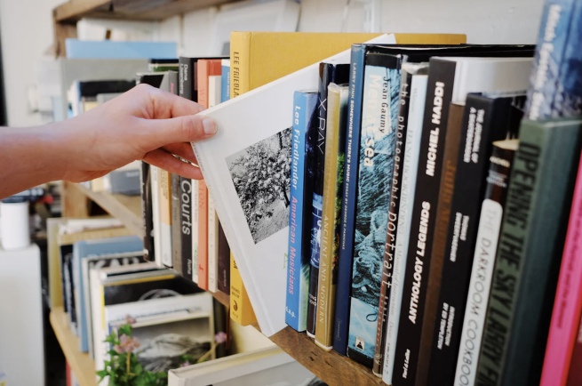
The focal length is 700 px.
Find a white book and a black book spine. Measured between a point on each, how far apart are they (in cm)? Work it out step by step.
White book: at (403, 216), depth ≈ 63.4 cm
Black book spine: at (391, 223), depth ≈ 64.8 cm
Gap across the image ≈ 1.2 cm
Depth gap = 64.8 - 63.4 = 1.4 cm
Straight-line distance = sqrt(gap across the image^2 + depth gap^2) = sqrt(1.2^2 + 1.4^2) = 1.8 cm
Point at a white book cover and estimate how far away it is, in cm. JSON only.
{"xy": [259, 184], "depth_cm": 74.2}
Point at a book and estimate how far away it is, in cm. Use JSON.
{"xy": [371, 199], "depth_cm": 66.6}
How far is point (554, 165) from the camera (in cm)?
51.9
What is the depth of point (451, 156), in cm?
58.2
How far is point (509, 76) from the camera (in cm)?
60.7
